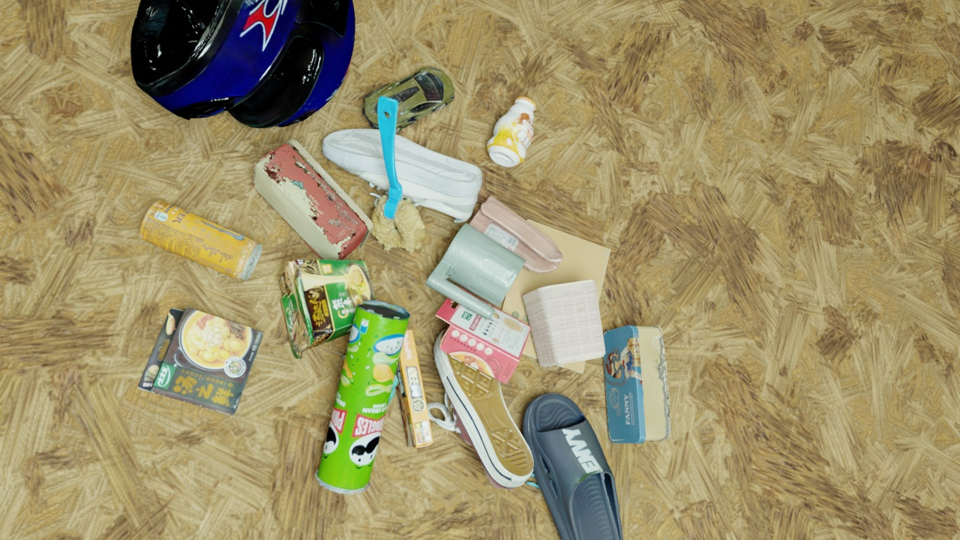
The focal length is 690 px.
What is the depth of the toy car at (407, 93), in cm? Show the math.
Opposite edges: (367, 120), (450, 78)
Physical span across the line of sight ≈ 14.2 cm
Apparent span = √((450 − 367)² + (120 − 78)²) = 93 px
Distance from the camera = focal length × physical span / apparent span = 690 × 14.2 / 93 = 105.4 cm
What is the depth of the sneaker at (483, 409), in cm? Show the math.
Opposite edges: (444, 331), (518, 486)
Physical span across the line of sight ≈ 23.4 cm
Apparent span = √((518 − 444)² + (486 − 331)²) = 172 px
Distance from the camera = focal length × physical span / apparent span = 690 × 23.4 / 172 = 93.9 cm
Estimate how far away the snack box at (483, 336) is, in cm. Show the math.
Opposite edges: (436, 312), (520, 356)
Physical span across the line of sight ≈ 13.1 cm
Apparent span = √((520 − 436)² + (356 − 312)²) = 95 px
Distance from the camera = focal length × physical span / apparent span = 690 × 13.1 / 95 = 95.1 cm
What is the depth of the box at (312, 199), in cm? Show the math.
Opposite edges: (267, 153), (357, 248)
Physical span across the line of sight ≈ 18.0 cm
Apparent span = √((357 − 267)² + (248 − 153)²) = 131 px
Distance from the camera = focal length × physical span / apparent span = 690 × 18.0 / 131 = 94.8 cm
